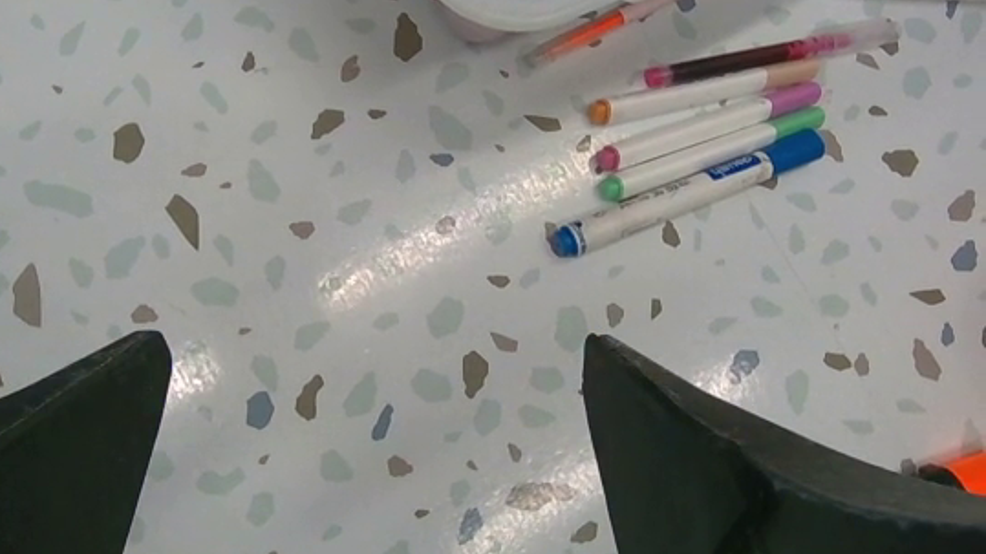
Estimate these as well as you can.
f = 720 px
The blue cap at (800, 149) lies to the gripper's right.
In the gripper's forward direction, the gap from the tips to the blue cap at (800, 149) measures 18 centimetres.
